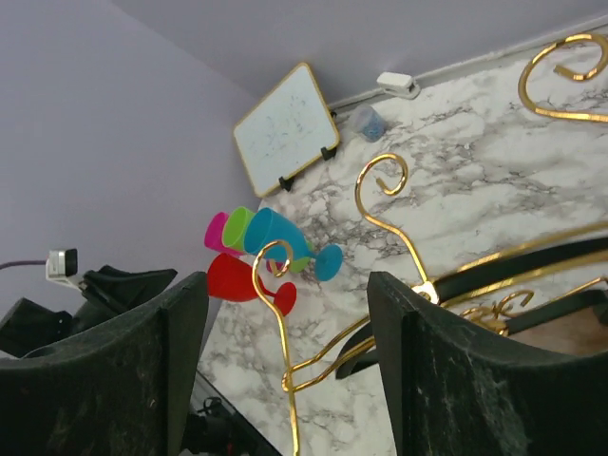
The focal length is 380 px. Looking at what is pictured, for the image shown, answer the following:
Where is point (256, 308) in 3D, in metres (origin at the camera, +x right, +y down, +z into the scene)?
(-0.110, 0.177, 0.846)

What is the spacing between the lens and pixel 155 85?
0.91m

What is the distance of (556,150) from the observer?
46.8 cm

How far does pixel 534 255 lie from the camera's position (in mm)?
174

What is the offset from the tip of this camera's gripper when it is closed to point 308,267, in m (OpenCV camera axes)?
(0.012, 0.058, 0.613)

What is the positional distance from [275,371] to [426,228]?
0.39 m

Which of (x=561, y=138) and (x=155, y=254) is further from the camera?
(x=155, y=254)

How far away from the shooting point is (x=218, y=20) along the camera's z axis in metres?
0.80

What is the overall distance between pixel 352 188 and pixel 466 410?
0.70m

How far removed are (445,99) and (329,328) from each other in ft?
1.47

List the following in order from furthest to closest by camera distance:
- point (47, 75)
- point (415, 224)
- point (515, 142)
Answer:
1. point (47, 75)
2. point (415, 224)
3. point (515, 142)

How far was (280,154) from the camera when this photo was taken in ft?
3.02

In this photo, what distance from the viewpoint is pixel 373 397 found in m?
0.53

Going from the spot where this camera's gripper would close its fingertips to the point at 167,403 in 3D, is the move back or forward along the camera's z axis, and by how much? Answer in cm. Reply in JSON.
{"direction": "back", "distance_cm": 4.9}

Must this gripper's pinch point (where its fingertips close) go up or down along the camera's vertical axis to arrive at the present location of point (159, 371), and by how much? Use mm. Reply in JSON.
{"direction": "down", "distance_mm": 18}

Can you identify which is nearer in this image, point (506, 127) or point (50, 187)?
point (506, 127)

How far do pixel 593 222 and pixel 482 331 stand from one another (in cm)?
42.3

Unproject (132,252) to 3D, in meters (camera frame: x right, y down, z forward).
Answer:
(-0.415, 0.054, 0.892)

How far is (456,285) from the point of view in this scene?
0.610 ft

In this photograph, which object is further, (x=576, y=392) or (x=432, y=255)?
(x=432, y=255)

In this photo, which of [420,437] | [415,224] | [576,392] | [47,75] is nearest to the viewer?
[576,392]

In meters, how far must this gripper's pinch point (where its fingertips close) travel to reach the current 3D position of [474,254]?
0.42

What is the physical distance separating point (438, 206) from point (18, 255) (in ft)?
2.71

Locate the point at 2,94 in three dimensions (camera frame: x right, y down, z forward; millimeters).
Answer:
(-608, -271, 741)

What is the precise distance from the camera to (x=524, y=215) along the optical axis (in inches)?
18.37

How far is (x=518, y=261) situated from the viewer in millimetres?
175

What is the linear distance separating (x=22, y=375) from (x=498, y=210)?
53.8 centimetres
